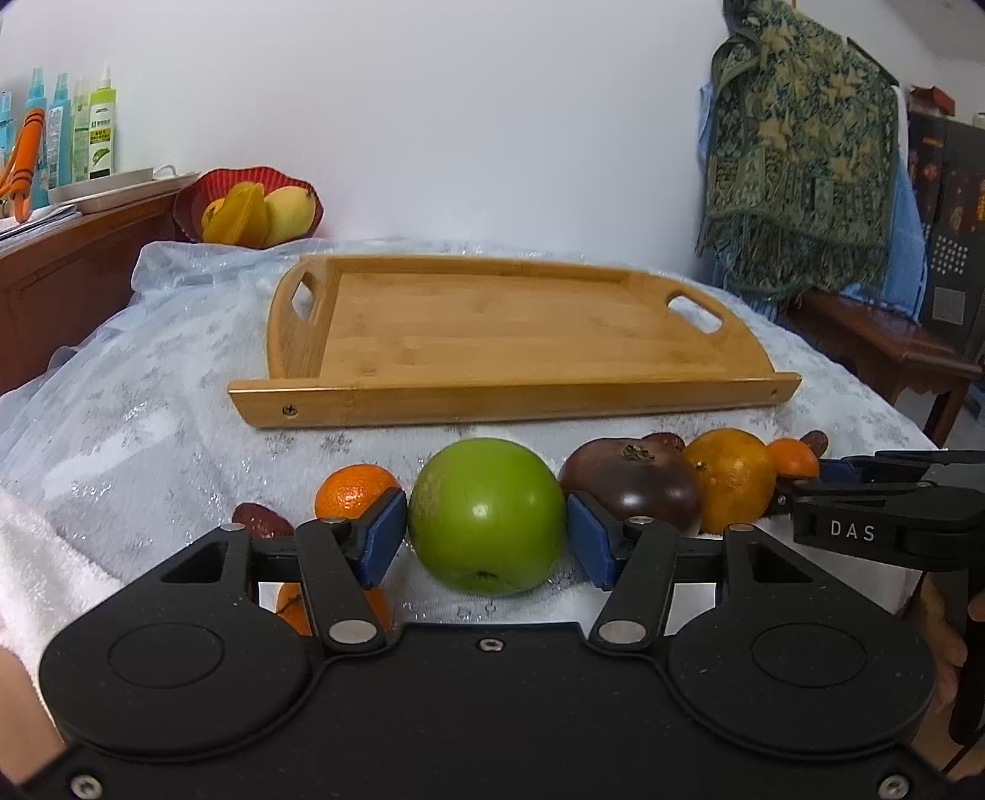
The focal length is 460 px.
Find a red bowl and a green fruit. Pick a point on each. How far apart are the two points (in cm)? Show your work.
Red bowl: pixel (213, 184), depth: about 53.9 cm
Green fruit: pixel (487, 506), depth: about 12.8 cm
Gap across the image: about 52.4 cm
Depth gap = 53.9 - 12.8 = 41.1 cm
Distance = sqrt(gap across the image^2 + depth gap^2) = sqrt(52.4^2 + 41.1^2) = 66.6 cm
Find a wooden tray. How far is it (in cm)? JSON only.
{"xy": [401, 340], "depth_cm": 30.8}
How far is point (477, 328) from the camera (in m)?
0.339
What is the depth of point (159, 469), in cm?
18.5
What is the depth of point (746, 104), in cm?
66.0
